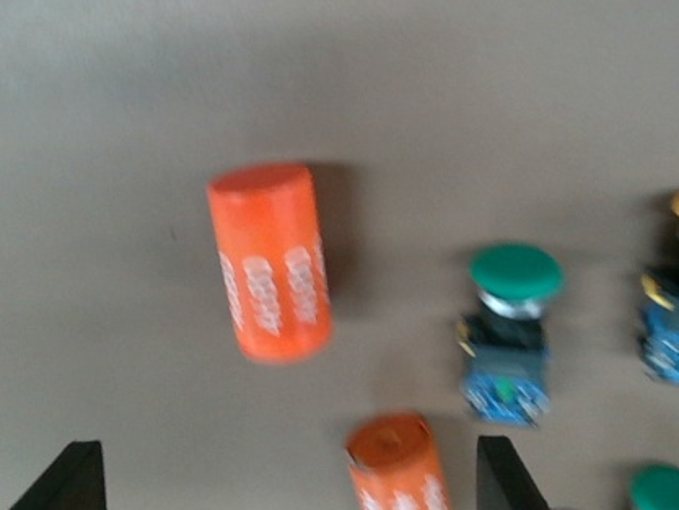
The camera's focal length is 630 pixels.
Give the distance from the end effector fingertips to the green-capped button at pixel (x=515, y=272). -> 0.138 m.
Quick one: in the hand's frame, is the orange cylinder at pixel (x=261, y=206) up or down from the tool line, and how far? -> Up: 0.057 m.
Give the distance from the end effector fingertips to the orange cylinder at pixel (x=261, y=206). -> 0.118 m.
